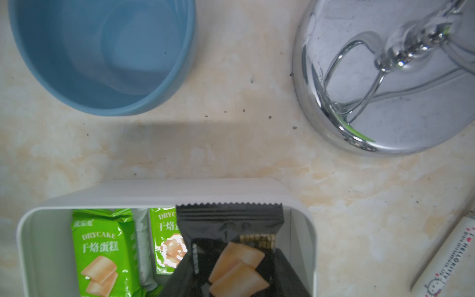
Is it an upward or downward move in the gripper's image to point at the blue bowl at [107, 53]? Up.
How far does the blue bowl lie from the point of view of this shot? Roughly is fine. 5 inches.
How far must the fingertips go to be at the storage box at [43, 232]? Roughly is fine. 5 inches.
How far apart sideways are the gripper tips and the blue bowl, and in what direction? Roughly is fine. Left: 4 inches.
